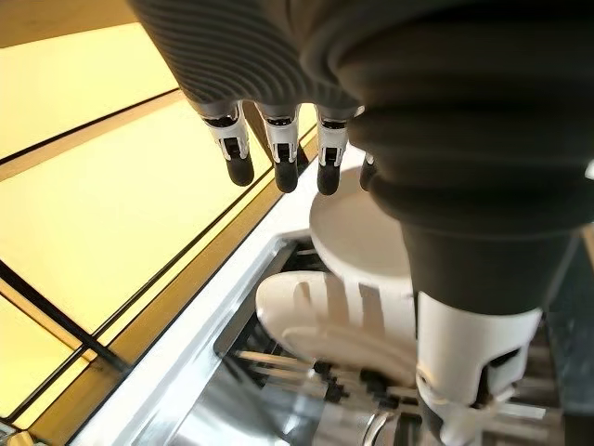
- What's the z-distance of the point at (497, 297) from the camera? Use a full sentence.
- The range from the camera to the point at (497, 297) is 0.065 m.
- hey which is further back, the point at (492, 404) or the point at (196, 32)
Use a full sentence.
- Comparing how far the point at (492, 404) and the point at (196, 32) are from the camera, the farther is the point at (492, 404).
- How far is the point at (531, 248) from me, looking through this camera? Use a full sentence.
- The point at (531, 248) appears at a camera distance of 0.058 m.
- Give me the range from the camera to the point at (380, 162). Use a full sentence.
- The picture puts the point at (380, 162) at a depth of 0.064 m.
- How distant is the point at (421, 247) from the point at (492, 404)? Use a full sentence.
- The vector from the point at (492, 404) to the point at (421, 247) has a length of 0.057 m.
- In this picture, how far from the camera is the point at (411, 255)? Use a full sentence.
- The z-distance from the camera to the point at (411, 255) is 0.074 m.
